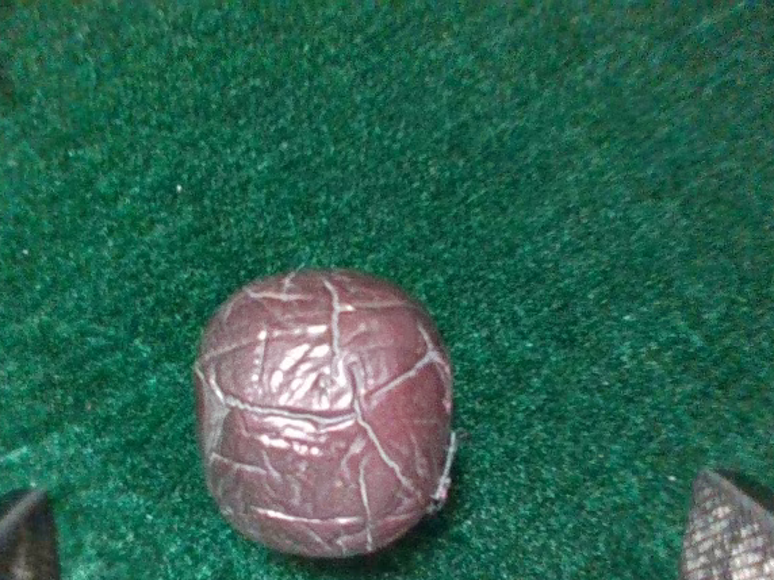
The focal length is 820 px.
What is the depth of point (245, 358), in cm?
15.0
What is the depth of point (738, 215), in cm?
21.5
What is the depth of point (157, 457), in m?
0.202
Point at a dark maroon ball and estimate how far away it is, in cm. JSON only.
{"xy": [325, 375], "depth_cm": 14.6}
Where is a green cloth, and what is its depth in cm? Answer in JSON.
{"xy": [559, 169], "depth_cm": 21.2}
